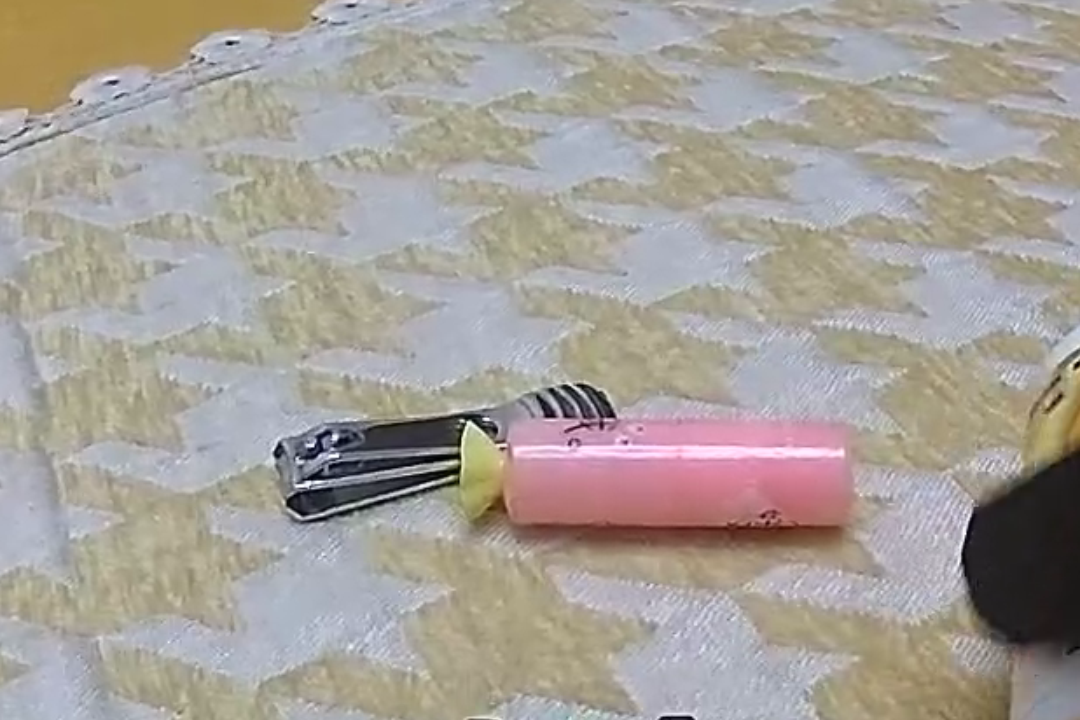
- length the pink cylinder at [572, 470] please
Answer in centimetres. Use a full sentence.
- In real life, the pink cylinder at [572, 470] is about 5.3 centimetres long.
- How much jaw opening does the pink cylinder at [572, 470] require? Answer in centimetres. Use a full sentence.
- The width across the pink cylinder at [572, 470] works out to 1.6 centimetres.
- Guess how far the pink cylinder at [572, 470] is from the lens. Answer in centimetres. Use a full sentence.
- The estimated depth of the pink cylinder at [572, 470] from the camera is 20.0 centimetres.
